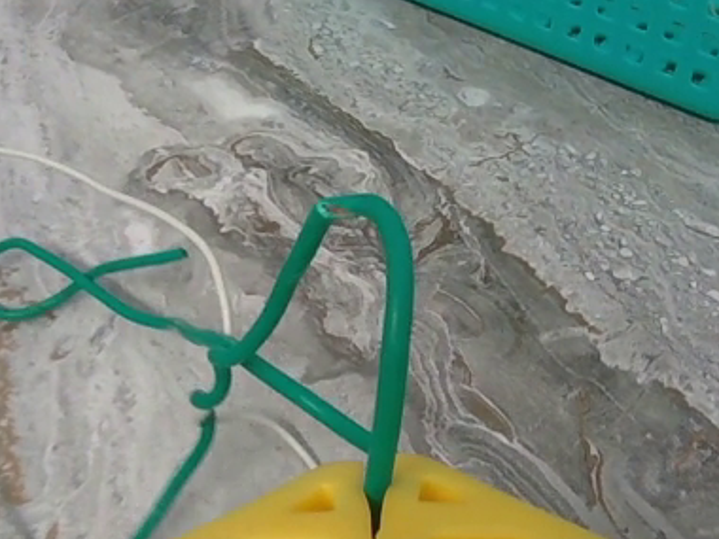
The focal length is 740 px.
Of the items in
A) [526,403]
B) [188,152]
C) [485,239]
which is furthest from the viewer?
[188,152]

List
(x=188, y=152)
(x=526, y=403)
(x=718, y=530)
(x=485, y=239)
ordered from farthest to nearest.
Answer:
(x=188, y=152) → (x=485, y=239) → (x=526, y=403) → (x=718, y=530)

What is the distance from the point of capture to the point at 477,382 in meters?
0.175

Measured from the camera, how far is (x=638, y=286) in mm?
189

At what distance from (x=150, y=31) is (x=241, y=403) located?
167mm

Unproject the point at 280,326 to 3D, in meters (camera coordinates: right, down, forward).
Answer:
(-0.020, 0.014, 0.188)

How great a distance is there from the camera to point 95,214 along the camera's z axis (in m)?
0.216

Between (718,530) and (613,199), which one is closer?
(718,530)

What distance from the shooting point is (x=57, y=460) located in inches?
6.63

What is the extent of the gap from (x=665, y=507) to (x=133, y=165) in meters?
0.173

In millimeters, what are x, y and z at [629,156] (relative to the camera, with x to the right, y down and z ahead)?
(81, -34, 219)

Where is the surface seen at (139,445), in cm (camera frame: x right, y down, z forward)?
(-5.0, 3.9, 17.0)

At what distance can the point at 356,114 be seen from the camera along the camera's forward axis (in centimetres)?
23.9

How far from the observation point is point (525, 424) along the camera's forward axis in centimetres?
16.7

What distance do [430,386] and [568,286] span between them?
0.046 m

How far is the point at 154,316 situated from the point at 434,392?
73 mm

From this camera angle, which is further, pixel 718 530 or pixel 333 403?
pixel 333 403

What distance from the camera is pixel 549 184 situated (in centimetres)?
21.4

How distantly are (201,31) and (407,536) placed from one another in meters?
0.241

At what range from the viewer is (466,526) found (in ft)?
0.244

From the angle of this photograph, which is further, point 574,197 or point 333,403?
point 574,197

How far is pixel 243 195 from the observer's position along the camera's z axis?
218 millimetres

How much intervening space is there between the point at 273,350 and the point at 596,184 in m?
0.105
